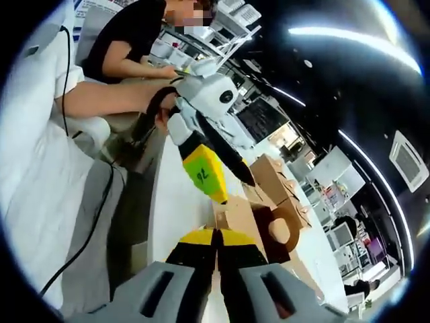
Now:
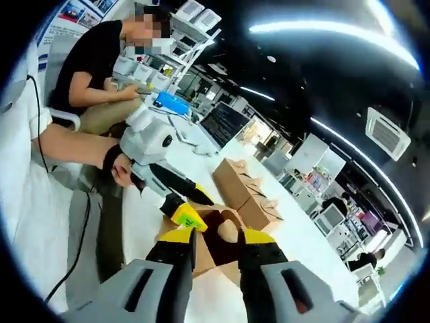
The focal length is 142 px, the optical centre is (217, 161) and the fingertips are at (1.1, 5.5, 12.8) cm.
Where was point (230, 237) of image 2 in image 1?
[281, 237]
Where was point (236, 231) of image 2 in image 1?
[288, 232]
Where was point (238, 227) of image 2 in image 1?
[290, 228]
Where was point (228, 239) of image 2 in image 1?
[279, 239]
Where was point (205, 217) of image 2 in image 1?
[255, 210]
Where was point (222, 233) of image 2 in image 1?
[274, 232]
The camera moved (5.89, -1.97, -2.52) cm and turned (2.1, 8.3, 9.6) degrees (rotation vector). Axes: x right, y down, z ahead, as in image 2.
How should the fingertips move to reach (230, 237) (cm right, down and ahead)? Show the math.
In image 1: (281, 237)
Lens distortion: too large to triangulate
Depth ≈ 18.5 cm
Right of the camera ≈ 1.9 cm
Down from the camera ≈ 10.9 cm
From the fingertips = (right, down, depth) - fingertips = (1.9, 10.9, 18.5) - (1.1, 5.5, 12.8) = (0.8, 5.4, 5.7) cm
Would closing now pinch that exact spot? no
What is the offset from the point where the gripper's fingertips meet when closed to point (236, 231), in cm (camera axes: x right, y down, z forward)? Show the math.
In image 1: (288, 232)
Lens distortion: too large to triangulate
Depth ≈ 19.0 cm
Right of the camera ≈ 2.8 cm
Down from the camera ≈ 10.3 cm
From the fingertips = (right, down, depth) - fingertips = (2.8, 10.3, 19.0) - (1.1, 5.5, 12.8) = (1.7, 4.8, 6.2) cm
Would closing now pinch that exact spot? no
